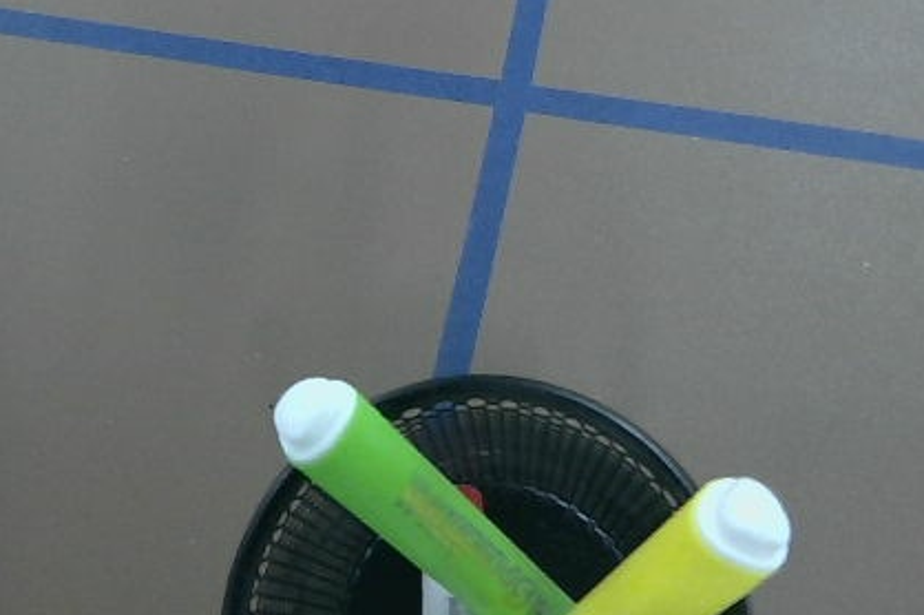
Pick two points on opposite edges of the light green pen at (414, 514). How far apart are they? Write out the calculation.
Real span: about 1.4 cm
Opposite edges: (389, 541), (447, 481)
Span in the image = sqrt((447 - 389)^2 + (541 - 481)^2) = 83 px
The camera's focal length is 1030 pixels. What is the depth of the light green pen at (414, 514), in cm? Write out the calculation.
Depth = focal length * real span / span in the image = 1030 * 1.4 / 83 = 17.4 cm
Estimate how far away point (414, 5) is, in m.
0.34
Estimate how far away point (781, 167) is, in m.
0.31
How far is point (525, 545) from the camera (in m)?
0.27
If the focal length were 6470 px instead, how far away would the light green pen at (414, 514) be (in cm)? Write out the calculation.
Depth = focal length * real span / span in the image = 6470 * 1.4 / 83 = 109.1 cm
